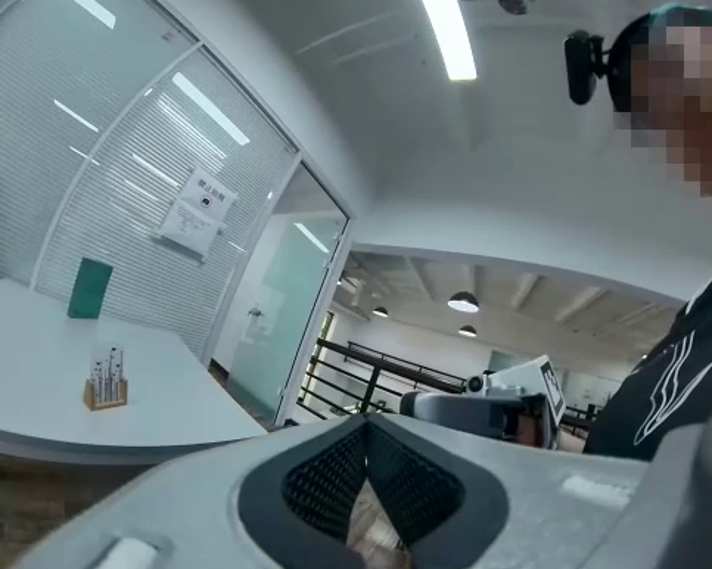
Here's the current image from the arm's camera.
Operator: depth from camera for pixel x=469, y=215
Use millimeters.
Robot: 2024
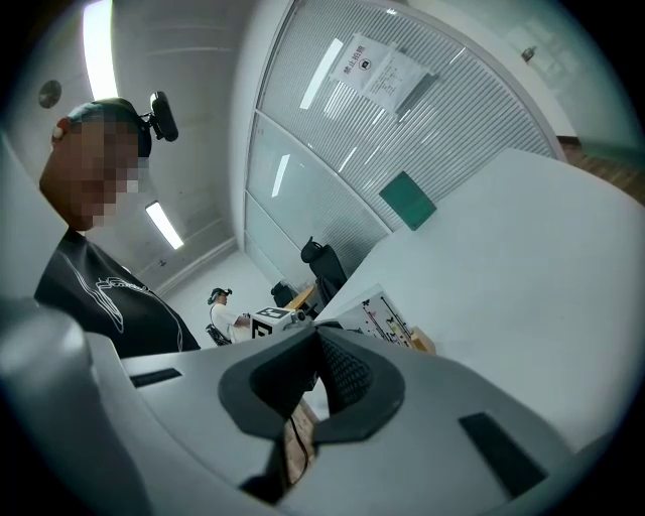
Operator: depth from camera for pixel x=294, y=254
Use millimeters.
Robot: 2136
